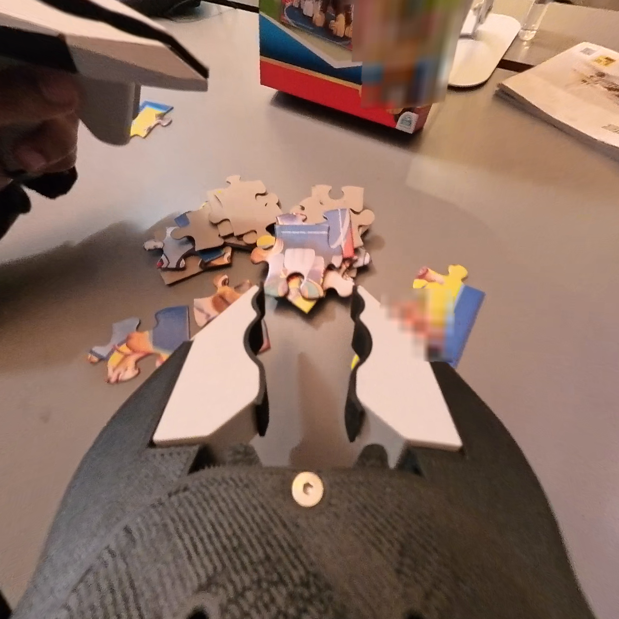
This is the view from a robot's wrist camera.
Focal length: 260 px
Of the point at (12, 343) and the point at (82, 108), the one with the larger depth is the point at (12, 343).
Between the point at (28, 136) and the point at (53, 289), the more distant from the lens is the point at (53, 289).
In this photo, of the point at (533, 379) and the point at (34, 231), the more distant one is the point at (34, 231).
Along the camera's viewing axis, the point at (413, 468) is 0.063 m out.
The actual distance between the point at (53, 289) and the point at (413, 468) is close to 0.283 m.
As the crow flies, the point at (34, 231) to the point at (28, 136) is 0.120 m.
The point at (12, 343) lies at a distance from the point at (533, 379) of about 0.362 m.
